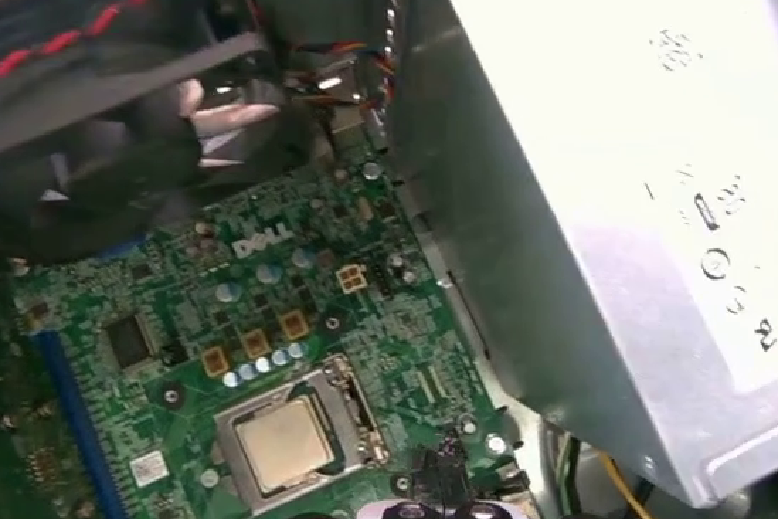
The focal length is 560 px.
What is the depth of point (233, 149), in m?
0.20
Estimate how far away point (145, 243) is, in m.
0.25
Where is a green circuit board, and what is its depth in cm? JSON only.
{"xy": [306, 263], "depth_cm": 24.5}
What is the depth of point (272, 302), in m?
0.25
